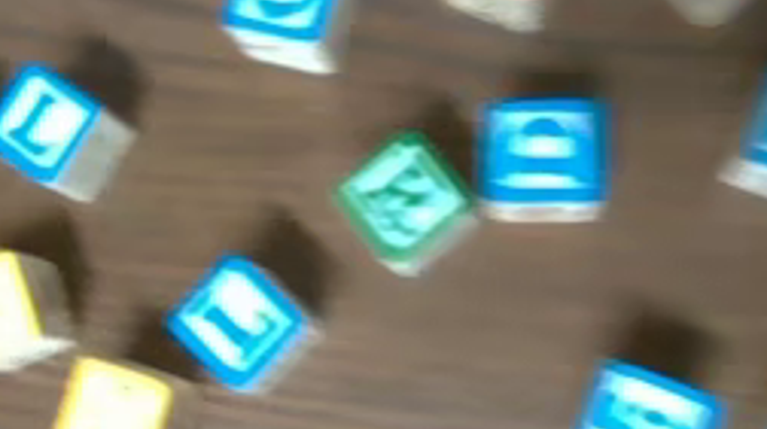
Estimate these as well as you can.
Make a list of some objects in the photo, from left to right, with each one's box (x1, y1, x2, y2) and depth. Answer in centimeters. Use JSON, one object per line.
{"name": "blue letter block", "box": [167, 256, 313, 392], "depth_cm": 29.5}
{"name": "green letter block", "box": [338, 131, 475, 277], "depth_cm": 28.9}
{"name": "blue letter block", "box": [478, 97, 609, 222], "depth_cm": 28.4}

